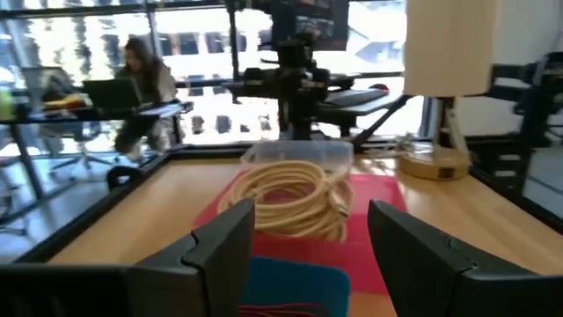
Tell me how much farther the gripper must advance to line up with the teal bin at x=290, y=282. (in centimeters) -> 11.7
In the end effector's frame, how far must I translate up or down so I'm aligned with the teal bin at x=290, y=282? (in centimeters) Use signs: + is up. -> -14.4
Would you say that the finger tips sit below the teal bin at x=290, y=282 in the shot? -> no
